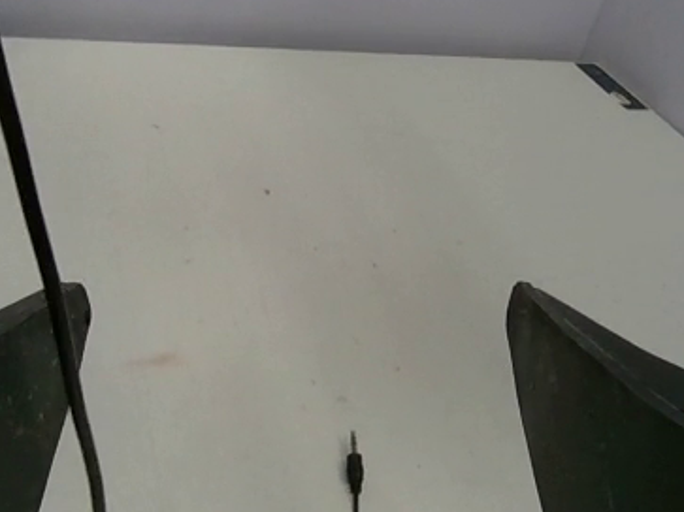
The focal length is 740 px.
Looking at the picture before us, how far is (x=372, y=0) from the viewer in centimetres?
80.0

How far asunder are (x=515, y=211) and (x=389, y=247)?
13.5cm

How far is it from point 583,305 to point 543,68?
42.7 cm

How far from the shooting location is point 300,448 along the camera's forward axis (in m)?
0.40

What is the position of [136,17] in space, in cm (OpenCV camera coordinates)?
(-20.7, -24.0, 72.8)

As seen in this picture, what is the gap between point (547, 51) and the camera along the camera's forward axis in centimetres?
92.8

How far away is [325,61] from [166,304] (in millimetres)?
401

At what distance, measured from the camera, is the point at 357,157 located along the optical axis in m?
0.64

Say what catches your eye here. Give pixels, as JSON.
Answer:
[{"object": "hanging cord", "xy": [4, 100]}]

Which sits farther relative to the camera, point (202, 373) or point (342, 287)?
point (342, 287)

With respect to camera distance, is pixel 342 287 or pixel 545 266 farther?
pixel 545 266

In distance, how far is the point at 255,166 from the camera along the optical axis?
1.951ft

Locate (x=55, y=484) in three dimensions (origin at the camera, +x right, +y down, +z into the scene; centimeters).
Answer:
(-13.8, 11.0, 35.5)

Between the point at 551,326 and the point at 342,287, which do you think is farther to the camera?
the point at 342,287

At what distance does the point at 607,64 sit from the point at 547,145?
257mm

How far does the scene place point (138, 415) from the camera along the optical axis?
394mm

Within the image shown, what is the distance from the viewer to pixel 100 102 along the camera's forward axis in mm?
620

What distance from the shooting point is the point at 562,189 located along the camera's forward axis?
667mm
